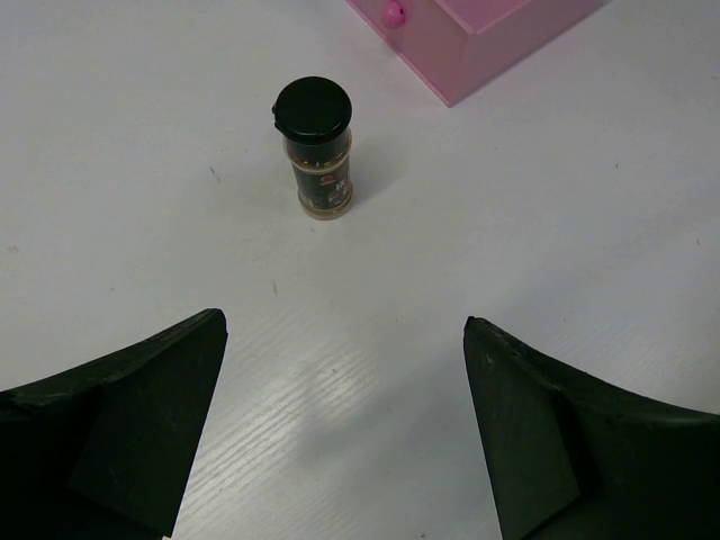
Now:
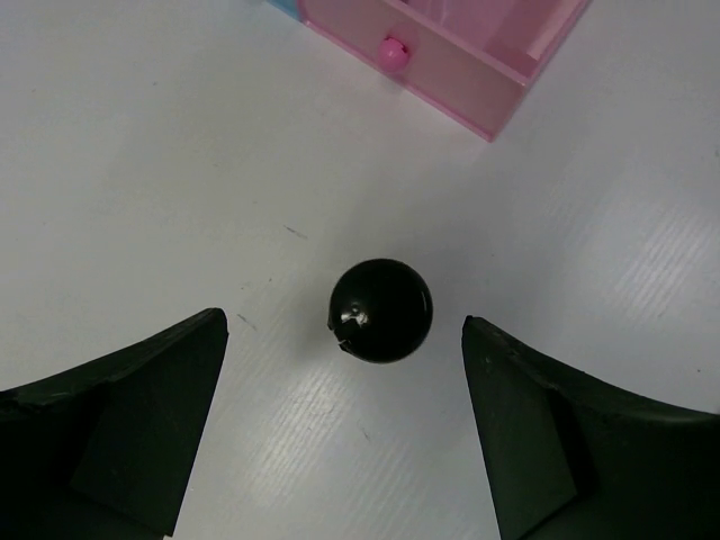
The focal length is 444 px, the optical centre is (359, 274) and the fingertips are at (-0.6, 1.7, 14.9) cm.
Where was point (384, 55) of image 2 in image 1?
[385, 13]
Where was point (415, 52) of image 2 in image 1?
[410, 18]
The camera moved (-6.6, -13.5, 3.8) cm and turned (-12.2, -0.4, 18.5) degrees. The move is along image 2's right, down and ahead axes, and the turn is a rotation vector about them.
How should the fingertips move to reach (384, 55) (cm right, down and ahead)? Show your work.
In image 1: (385, 13)
Lens distortion: small
With the camera's turn undone = (385, 13) rotated by (12.2, 0.4, -18.5) degrees = (277, -127)
Disparity in y = -127 − 55 = -182 px
Pixels from centre = -127 − 274 = -401 px
Depth = (focal length × move down − pixels from centre × move ahead) ÷ disparity = (444 × (-13.5) − (-401) × 3.8) ÷ (-182) = (-5994 − (-1523.8)) ÷ (-182) = -4470.2 ÷ (-182) = 24.6 cm
Right of the camera = (x − centre x) × depth ÷ focal length = (384 − 359) × 24.6 ÷ 444 = 1.4 cm
Down from the camera = (y − centre y) × depth ÷ focal length = (55 − 274) × 24.6 ÷ 444 = -12.1 cm
Offset = (right, down, depth) − fingertips = (1.4, -12.1, 24.6) − (-0.6, 1.7, 14.9) = (2.0, -13.8, 9.7) cm
Is that point where the fingertips would close? no
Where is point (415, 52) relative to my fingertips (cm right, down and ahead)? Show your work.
In image 1: (410, 18)
Lens distortion: small
With the camera's turn undone = (410, 18) rotated by (12.2, 0.4, -18.5) degrees = (307, -131)
Disparity in y = -131 − 52 = -183 px
Pixels from centre = -131 − 274 = -405 px
Depth = (focal length × move down − pixels from centre × move ahead) ÷ disparity = (444 × (-13.5) − (-405) × 3.8) ÷ (-183) = (-5994 − (-1539)) ÷ (-183) = -4455 ÷ (-183) = 24.3 cm
Right of the camera ≈ 3.1 cm
Down from the camera ≈ -12.3 cm
Offset = (right, down, depth) − fingertips = (3.1, -12.3, 24.3) − (-0.6, 1.7, 14.9) = (3.7, -14.0, 9.4) cm
Is that point where the fingertips would close? no
